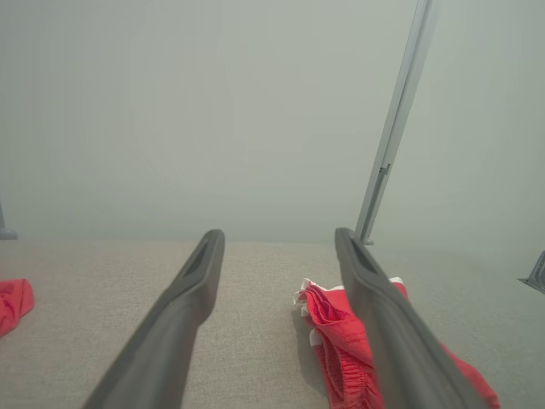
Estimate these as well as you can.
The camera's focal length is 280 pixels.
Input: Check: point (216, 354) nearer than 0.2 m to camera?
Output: No.
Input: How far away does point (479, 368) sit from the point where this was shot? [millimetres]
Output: In camera coordinates, point (479, 368) has a depth of 278 mm.
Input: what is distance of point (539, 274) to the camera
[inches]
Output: In this image, the depth of point (539, 274) is roughly 43.3 in.
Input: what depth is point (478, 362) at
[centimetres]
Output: Measured from the camera, point (478, 362) is 28.7 cm away.
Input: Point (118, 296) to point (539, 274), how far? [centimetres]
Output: Between point (118, 296) and point (539, 274), the distance is 154.7 cm.
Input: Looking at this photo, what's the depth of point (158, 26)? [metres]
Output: The camera sees point (158, 26) at a depth of 0.584 m.
